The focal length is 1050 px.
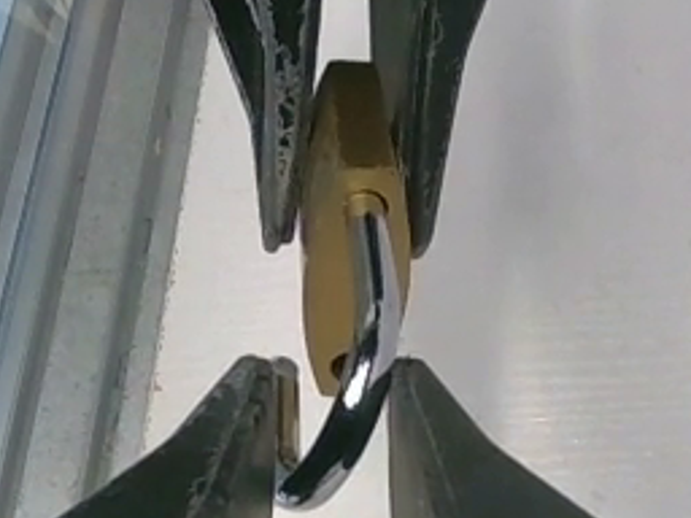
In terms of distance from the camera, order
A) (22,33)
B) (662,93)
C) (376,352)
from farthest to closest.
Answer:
(22,33) → (662,93) → (376,352)

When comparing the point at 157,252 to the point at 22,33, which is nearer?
the point at 157,252

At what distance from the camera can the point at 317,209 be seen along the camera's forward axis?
0.582ft

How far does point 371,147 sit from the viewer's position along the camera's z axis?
0.553ft

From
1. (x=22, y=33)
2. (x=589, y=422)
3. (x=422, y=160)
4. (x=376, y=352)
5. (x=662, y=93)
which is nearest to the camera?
(x=376, y=352)

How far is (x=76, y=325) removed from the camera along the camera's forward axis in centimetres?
35.6

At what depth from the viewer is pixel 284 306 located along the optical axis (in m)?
0.34

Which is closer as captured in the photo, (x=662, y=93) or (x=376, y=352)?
(x=376, y=352)

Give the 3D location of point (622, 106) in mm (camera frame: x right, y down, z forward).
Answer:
(91, -50, 345)

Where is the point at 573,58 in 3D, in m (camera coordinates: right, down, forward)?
(0.078, -0.069, 0.358)

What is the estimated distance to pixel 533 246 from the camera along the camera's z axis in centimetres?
32.9

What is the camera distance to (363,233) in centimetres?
15.9

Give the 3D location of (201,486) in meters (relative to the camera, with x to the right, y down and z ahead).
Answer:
(-0.013, 0.021, 0.095)

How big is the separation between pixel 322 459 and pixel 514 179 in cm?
21.5

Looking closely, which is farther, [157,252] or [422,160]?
[157,252]

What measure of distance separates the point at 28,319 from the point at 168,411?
67 mm

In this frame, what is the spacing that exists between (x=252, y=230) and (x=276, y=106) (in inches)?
6.70

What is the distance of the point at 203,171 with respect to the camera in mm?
369

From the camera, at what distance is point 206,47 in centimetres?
39.9

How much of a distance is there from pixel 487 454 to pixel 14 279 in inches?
11.61

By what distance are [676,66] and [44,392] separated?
0.23 meters

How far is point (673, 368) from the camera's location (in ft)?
0.99

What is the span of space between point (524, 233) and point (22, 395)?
0.567 feet
